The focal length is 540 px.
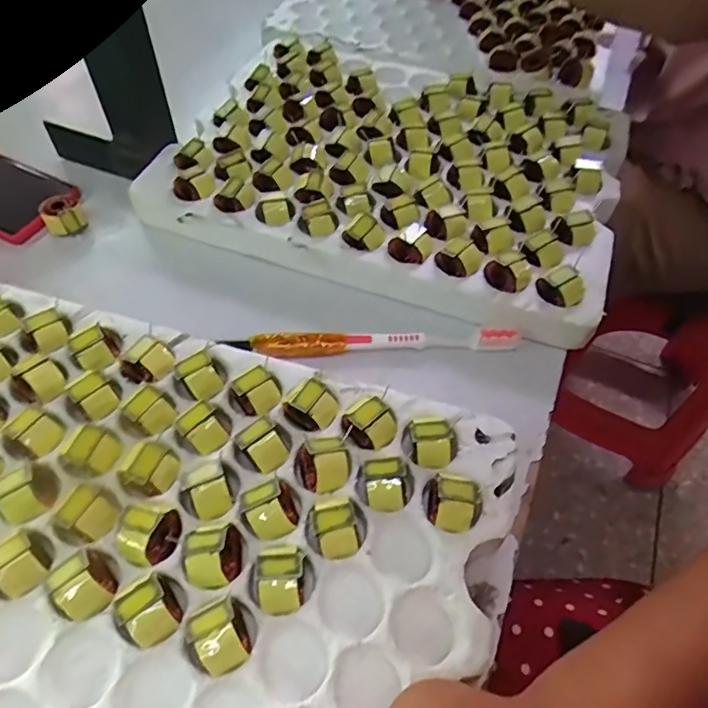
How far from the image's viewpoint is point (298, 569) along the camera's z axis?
26.9 centimetres

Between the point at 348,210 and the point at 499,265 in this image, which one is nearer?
the point at 499,265

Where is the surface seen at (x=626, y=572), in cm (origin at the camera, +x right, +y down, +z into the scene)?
(50.0, 40.0, 99.1)

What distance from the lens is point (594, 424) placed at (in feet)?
3.38

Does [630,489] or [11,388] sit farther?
[630,489]

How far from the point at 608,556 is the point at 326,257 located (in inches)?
35.08

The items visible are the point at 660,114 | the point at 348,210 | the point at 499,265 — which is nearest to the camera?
the point at 499,265

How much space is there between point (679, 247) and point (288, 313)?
512mm

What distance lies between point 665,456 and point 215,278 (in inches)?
37.57

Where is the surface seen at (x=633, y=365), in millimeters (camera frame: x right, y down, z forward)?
(659, 26, 1275)

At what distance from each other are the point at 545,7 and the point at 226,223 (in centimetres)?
50.6

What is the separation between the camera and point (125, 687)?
0.25m

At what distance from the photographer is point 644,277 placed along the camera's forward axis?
27.58 inches

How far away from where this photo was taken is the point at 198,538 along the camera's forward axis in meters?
0.28

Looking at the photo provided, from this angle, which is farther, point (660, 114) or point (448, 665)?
point (660, 114)

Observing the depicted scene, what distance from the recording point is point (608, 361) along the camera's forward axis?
4.235 feet

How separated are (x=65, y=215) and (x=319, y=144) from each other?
22.0 cm

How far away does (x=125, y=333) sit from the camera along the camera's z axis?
1.199 feet

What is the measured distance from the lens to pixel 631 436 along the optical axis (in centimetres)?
101.3

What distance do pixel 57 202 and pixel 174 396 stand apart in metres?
0.23

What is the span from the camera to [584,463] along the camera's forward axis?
43.46 inches

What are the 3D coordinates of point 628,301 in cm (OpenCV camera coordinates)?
(39.9, -7.6, 78.7)

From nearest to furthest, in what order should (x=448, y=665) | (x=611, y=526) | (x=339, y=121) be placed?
(x=448, y=665)
(x=339, y=121)
(x=611, y=526)
